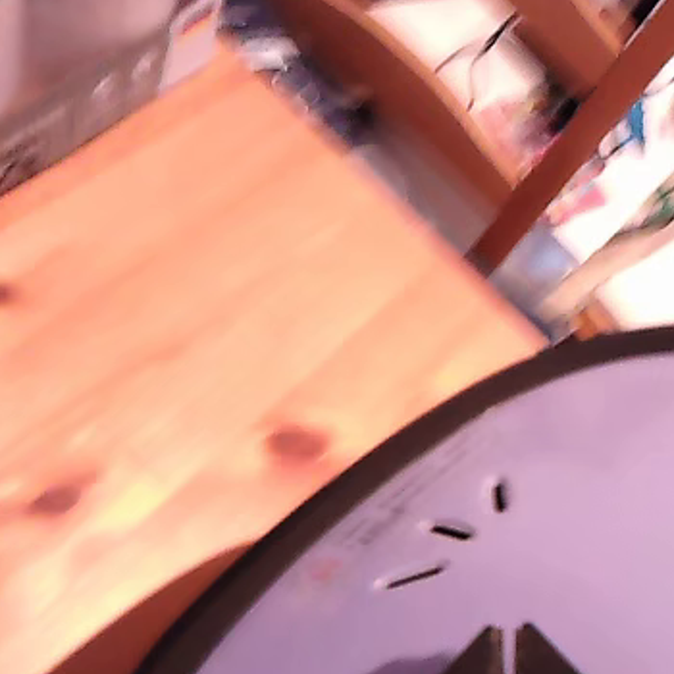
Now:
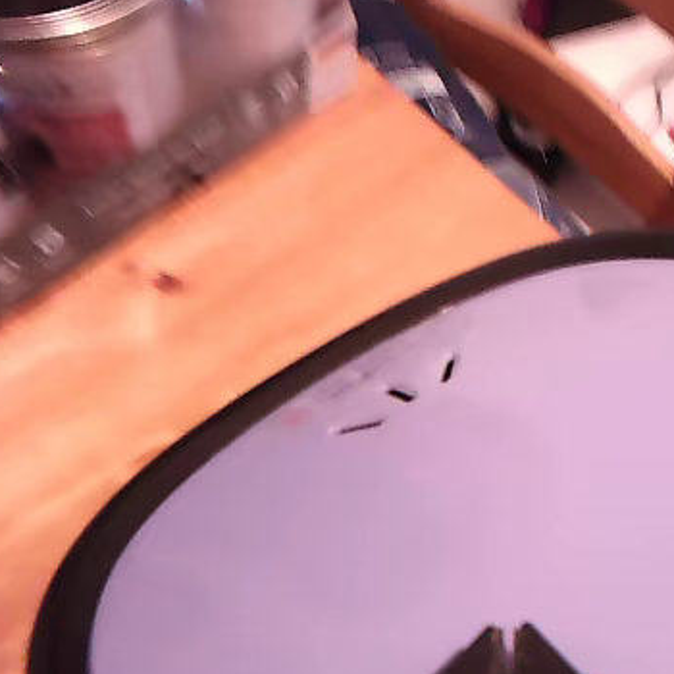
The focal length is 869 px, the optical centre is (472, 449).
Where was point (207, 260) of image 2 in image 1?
[45, 267]
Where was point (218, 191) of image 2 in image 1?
[49, 182]
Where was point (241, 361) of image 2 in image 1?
[98, 393]
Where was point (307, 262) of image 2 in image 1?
[167, 274]
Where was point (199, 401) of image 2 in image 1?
[49, 443]
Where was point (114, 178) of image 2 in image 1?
out of view
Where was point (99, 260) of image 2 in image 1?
out of view
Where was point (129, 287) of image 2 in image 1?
out of view
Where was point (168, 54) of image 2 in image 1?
[12, 27]
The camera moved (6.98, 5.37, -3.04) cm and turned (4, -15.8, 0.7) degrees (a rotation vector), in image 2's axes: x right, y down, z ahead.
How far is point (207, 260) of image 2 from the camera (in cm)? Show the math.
Same point in image 1: (45, 267)
Lens distortion: small
With the camera's turn undone = (45, 267) rotated by (-4, 15.8, -0.7) degrees = (315, 346)
Disparity in x = 315 - 207 = 108 px
Pixels from centre = 315 - 472 = -157 px
Depth = (focal length · move right - pixels from centre · move ahead) / disparity = (869 · 6.98 - (-157) · (-3.04)) / 108 = (6065.62 - 477.28) / 108 = 5588.34 / 108 = 51.7 cm
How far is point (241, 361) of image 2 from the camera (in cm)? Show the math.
Same point in image 1: (98, 393)
Lens distortion: small
With the camera's turn undone = (98, 393) rotated by (-4, 15.8, -0.7) degrees = (358, 459)
Disparity in x = 358 - 241 = 117 px
Pixels from centre = 358 - 472 = -114 px
Depth = (focal length · move right - pixels from centre · move ahead) / disparity = (869 · 6.98 - (-114) · (-3.04)) / 117 = (6065.62 - 346.56) / 117 = 5719.06 / 117 = 48.9 cm
